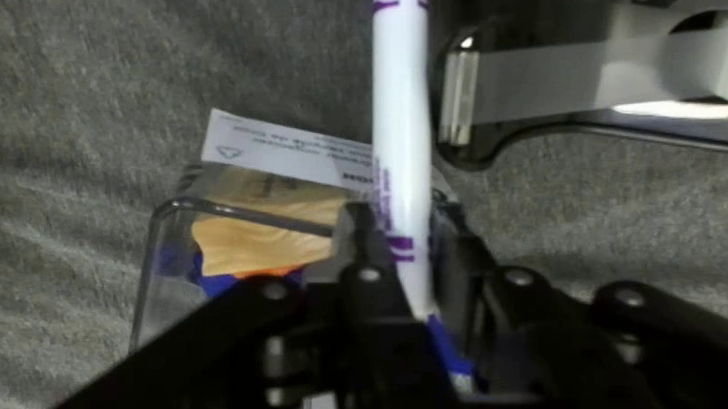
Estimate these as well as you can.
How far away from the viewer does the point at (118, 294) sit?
0.294 meters
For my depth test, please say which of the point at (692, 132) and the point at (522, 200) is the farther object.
The point at (522, 200)
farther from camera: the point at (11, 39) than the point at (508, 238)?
No
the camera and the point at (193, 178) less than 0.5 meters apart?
Yes
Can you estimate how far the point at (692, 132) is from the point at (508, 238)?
0.097 meters
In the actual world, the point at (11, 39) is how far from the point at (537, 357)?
0.219 meters
